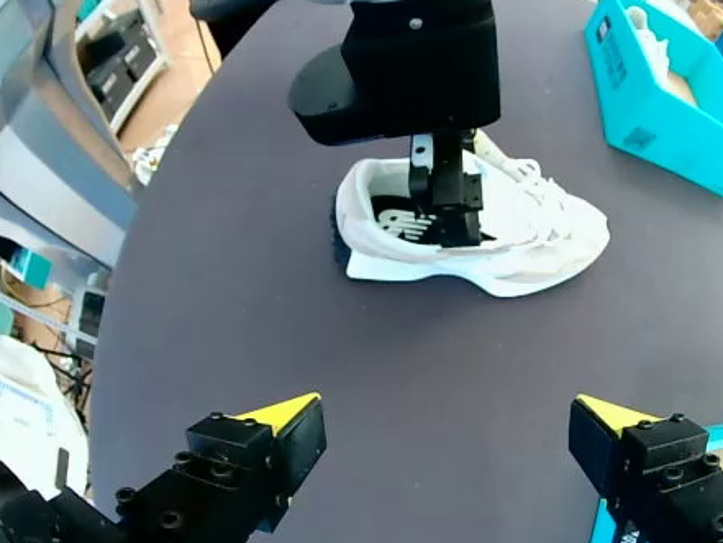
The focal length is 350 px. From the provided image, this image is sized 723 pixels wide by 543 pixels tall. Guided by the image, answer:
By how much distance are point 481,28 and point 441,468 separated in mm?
345

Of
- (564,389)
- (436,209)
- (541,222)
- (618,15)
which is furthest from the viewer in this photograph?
(618,15)

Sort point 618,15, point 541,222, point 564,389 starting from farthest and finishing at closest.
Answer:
point 618,15 > point 564,389 > point 541,222

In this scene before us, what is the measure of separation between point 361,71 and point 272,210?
0.277 m

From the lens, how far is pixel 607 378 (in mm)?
298

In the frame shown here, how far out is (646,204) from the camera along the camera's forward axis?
0.358 metres

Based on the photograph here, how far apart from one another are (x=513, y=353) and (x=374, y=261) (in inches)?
6.65

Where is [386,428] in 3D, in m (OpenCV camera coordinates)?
(0.018, 0.151, 0.309)

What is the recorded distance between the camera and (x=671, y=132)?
306 millimetres

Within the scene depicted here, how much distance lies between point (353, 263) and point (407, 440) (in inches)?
7.09

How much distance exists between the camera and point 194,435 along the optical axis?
2.95 inches

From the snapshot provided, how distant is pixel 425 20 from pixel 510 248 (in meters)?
0.218

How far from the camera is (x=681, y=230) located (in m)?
0.341

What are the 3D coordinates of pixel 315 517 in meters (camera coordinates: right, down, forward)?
(-0.064, 0.246, 0.287)

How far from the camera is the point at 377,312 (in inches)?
13.57

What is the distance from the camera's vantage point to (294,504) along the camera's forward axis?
0.293 m

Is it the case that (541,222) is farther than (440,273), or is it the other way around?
(440,273)

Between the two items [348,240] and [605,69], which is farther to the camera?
[605,69]

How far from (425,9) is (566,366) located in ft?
1.144

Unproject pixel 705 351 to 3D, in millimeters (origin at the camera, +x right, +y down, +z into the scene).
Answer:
(458, 114, 284)

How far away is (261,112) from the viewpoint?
44.2 cm

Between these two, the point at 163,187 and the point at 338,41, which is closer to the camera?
the point at 163,187

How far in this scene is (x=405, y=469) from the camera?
0.295 metres
